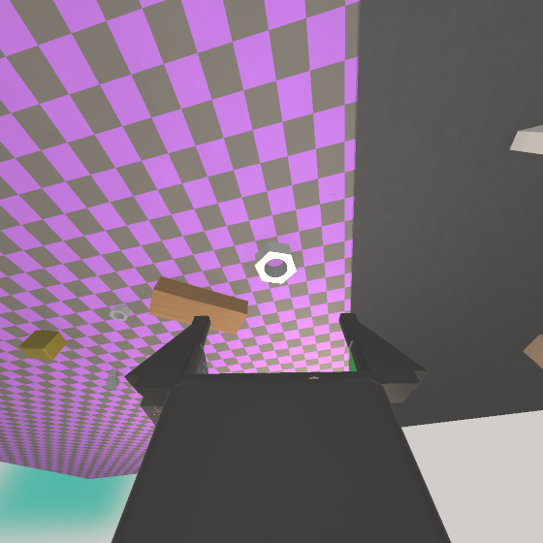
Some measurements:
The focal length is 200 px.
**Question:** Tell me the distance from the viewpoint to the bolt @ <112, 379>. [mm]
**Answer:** Close to 347 millimeters.

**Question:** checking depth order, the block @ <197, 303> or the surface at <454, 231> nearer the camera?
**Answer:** Closer: the block @ <197, 303>

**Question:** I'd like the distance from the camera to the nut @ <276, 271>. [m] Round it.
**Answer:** About 0.23 meters.

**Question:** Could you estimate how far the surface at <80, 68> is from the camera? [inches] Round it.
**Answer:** Depth: 5 inches.

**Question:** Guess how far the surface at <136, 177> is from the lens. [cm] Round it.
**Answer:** It's roughly 17 centimeters from the lens.

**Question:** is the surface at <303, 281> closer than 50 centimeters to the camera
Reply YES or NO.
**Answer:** YES.

